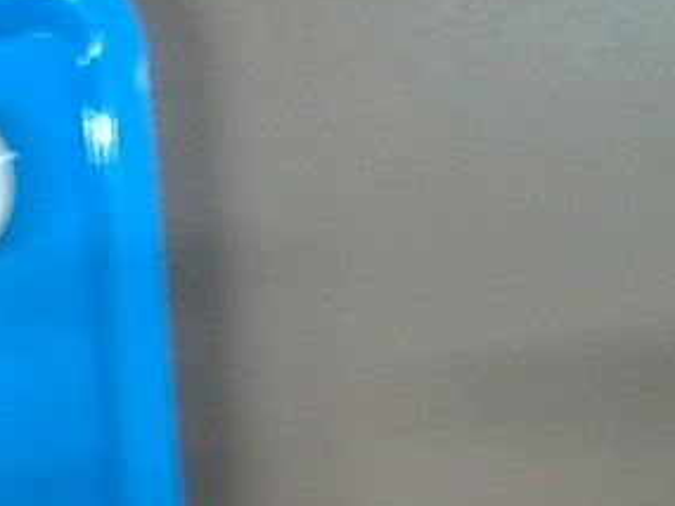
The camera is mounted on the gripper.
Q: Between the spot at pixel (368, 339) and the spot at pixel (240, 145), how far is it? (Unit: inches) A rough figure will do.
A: Just about 3 inches.
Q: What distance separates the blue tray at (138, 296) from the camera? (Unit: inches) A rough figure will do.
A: Around 11 inches.
